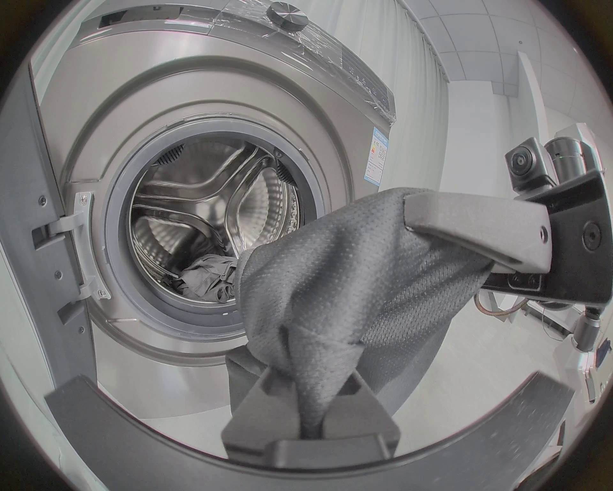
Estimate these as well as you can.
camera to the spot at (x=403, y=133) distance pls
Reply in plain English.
It's 0.992 m away.
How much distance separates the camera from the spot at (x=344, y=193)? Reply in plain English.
Its depth is about 0.301 m.
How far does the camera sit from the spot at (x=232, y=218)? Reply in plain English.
Looks like 0.464 m.
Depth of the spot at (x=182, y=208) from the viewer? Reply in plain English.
Around 0.376 m.
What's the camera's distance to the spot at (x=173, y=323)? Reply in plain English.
The camera is 0.192 m from the spot at (x=173, y=323).
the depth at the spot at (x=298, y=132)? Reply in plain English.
It's about 0.209 m away.
